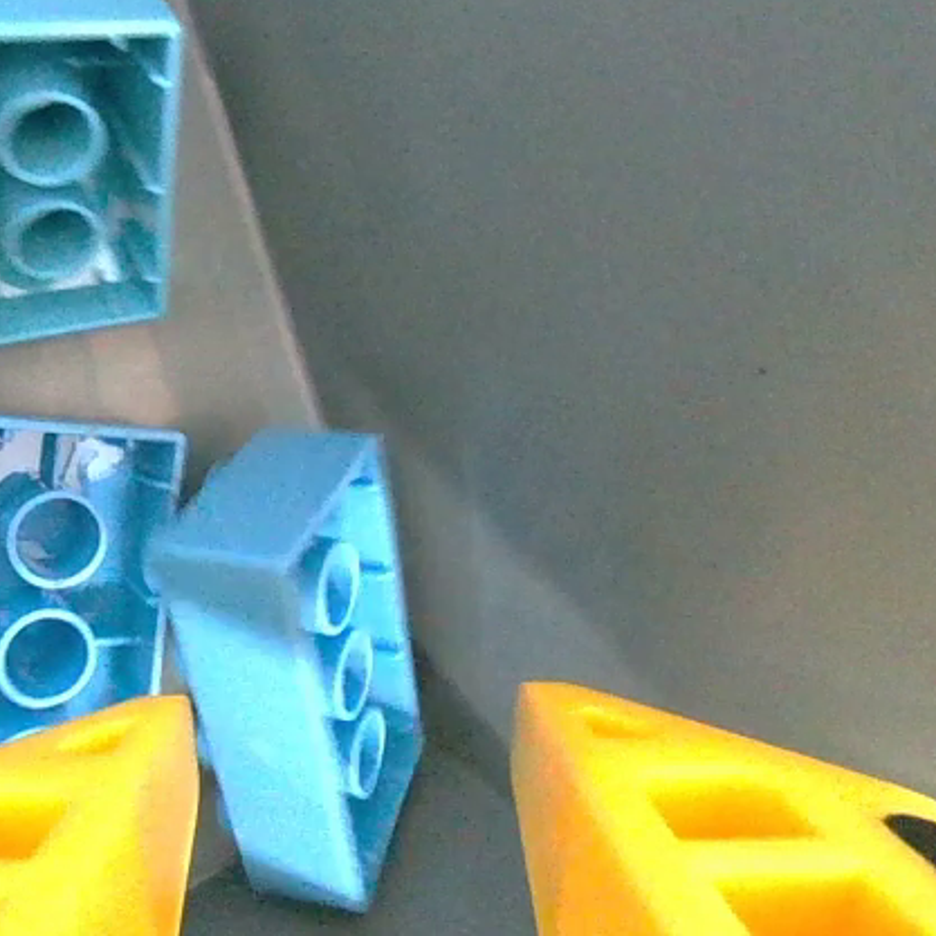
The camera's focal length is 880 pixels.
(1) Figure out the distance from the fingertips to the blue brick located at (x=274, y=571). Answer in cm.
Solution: I'd put it at 2.4 centimetres.
